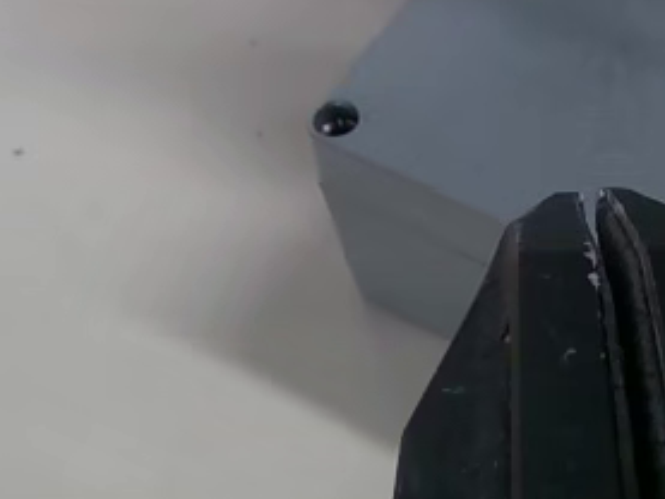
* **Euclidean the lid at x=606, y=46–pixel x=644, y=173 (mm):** 29
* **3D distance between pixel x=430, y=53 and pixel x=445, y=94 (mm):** 9
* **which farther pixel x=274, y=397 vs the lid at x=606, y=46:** pixel x=274, y=397
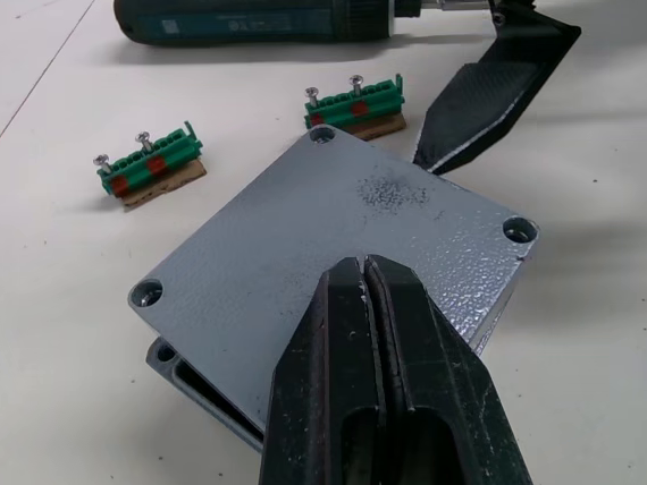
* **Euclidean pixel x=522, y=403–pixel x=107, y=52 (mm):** 319
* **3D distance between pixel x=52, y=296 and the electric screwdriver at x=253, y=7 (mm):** 176
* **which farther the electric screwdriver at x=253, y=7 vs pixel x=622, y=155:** electric screwdriver at x=253, y=7
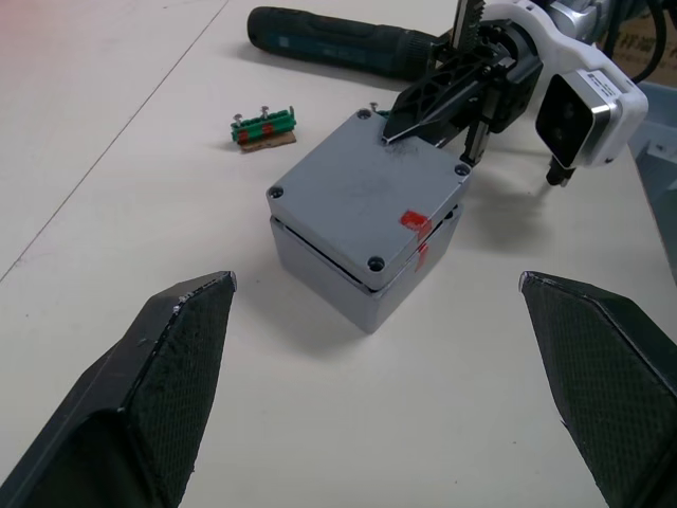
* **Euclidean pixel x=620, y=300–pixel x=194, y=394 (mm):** 79
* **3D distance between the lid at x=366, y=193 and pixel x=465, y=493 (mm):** 139
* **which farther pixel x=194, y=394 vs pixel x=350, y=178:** pixel x=350, y=178
